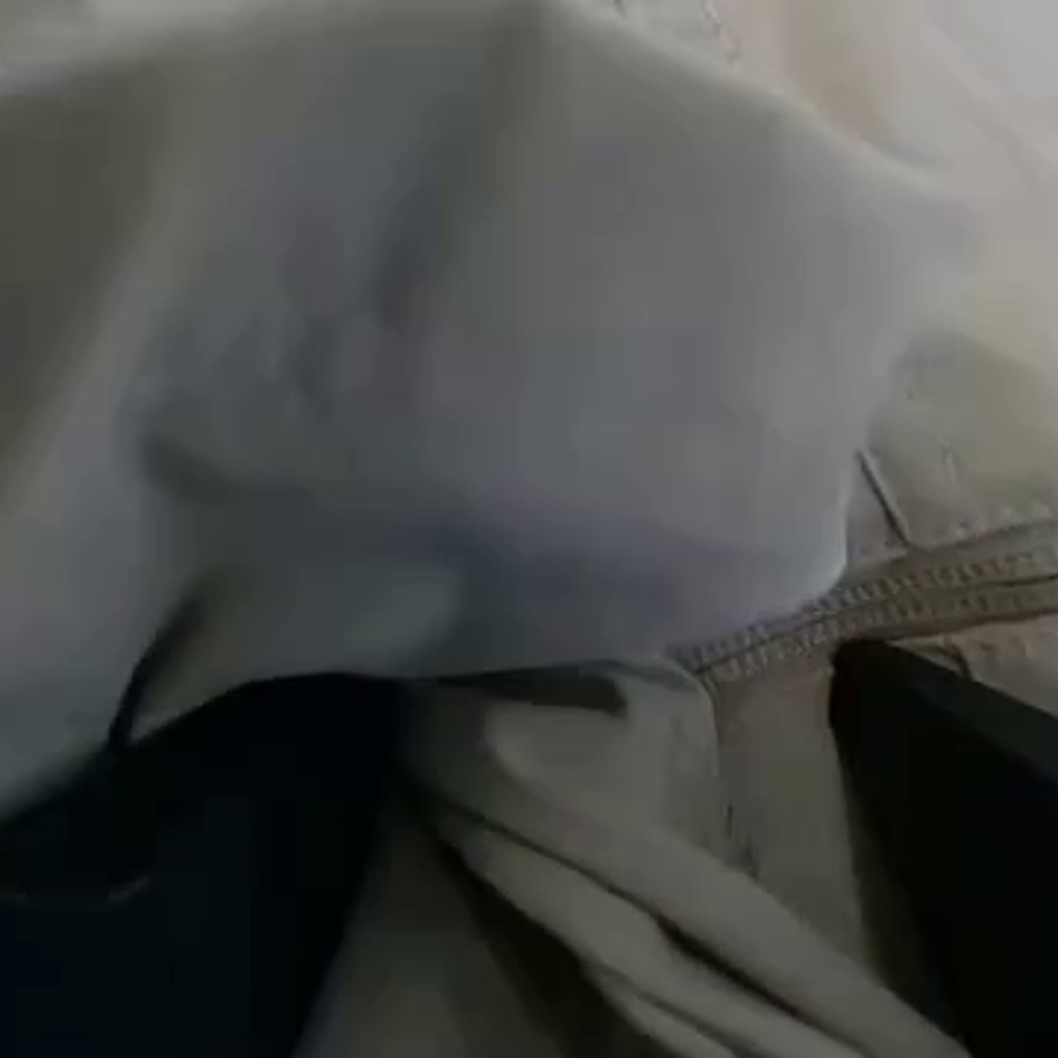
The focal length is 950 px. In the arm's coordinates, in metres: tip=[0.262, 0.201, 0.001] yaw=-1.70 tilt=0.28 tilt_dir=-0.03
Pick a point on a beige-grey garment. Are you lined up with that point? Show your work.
Beige-grey garment: pixel (562, 733)
Spot straight below the gripper: (624, 694)
Error right in the picture ≈ -0.007 m
Error up in the picture ≈ 0.001 m
Picture right, in the arm's axes = (cos(yaw), sin(yaw)) = (cos(-1.70), sin(-1.70)) = (-0.129, -0.992)
Picture up, in the arm's axes = (-sin(yaw), cos(yaw)) = (0.992, -0.129)
Move = error right × picture right + error up × picture up = -0.007 × (-0.129, -0.992) + 0.001 × (0.992, -0.129) = (0.002, 0.007) m
Goal = tip + move = (0.262, 0.201) + (0.002, 0.007) = (0.264, 0.208) m
Distance to move = √(0.002² + 0.007²) = 0.007 m
Lined up (within 0.02 m)? 0.007 < 0.02, so yes
